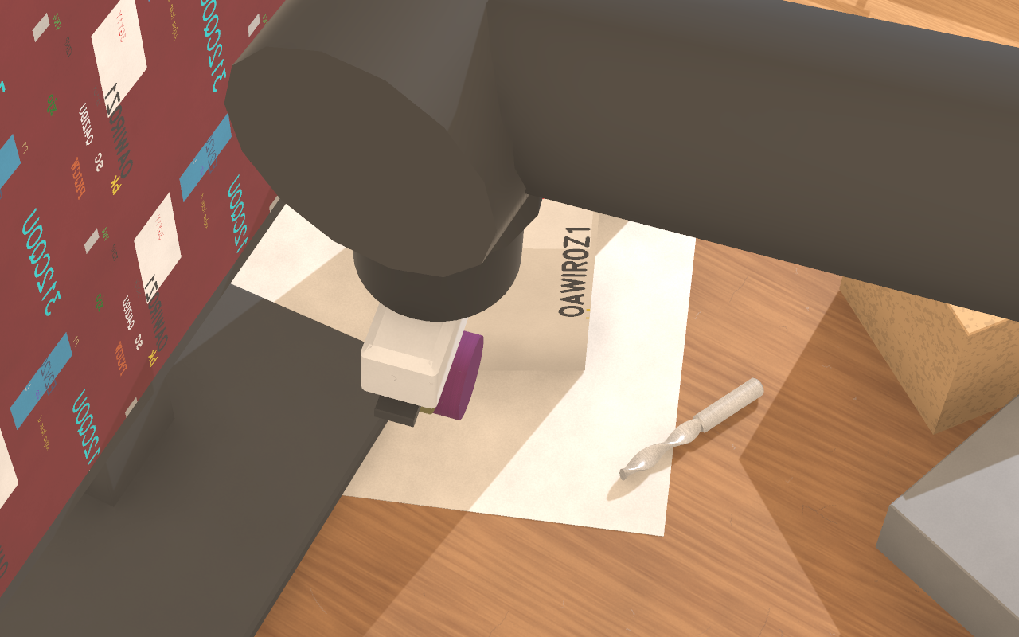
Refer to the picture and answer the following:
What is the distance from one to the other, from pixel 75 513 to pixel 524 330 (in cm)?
23.1

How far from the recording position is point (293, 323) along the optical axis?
3.608 ft

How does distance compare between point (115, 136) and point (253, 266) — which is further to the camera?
point (253, 266)

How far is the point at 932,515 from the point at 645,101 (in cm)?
41.0

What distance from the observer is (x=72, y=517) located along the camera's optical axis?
3.400ft

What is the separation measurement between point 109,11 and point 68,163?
61mm

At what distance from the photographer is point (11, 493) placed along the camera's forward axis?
0.902 meters

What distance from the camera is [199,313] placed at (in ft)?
3.336

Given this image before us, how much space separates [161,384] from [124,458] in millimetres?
39

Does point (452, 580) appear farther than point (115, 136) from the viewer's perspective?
Yes

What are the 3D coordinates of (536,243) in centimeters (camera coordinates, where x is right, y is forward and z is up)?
(1.3, 100.7, 3.5)

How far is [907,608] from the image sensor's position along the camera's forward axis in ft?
3.379

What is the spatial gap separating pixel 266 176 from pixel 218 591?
1.065 ft

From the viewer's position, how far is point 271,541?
103.1 centimetres

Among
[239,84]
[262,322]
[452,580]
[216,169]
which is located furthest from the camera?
[262,322]

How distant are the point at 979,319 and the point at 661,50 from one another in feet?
1.303

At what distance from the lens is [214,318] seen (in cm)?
110.0

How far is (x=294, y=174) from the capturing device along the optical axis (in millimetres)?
738

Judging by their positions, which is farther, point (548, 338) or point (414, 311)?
point (548, 338)

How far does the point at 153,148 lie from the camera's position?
2.943 feet

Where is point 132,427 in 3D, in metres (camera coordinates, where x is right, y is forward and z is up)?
(-0.176, 1.022, -0.051)

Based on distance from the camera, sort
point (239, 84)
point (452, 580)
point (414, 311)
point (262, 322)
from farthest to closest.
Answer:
point (262, 322), point (452, 580), point (414, 311), point (239, 84)

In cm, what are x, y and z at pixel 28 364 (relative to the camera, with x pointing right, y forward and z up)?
(-19.1, 86.8, -1.8)
